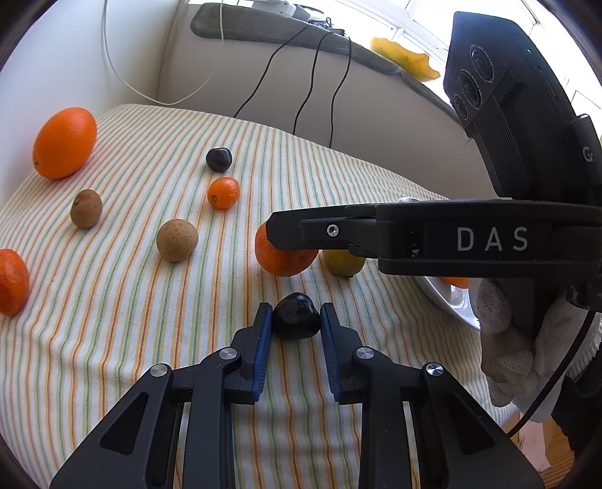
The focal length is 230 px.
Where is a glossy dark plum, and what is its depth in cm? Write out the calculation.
Position in the image: (296, 316)
Endpoints: (296, 292), (296, 339)
Size in pixels = 339 - 292 = 47 px
Real size ~ 2.5 cm
Depth = focal length * real size / size in pixels = 230 * 2.5 / 47 = 12.2 cm
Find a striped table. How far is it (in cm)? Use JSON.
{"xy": [113, 320], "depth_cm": 8.9}
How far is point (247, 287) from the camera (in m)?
0.135
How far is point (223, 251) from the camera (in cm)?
14.7
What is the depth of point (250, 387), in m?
0.067
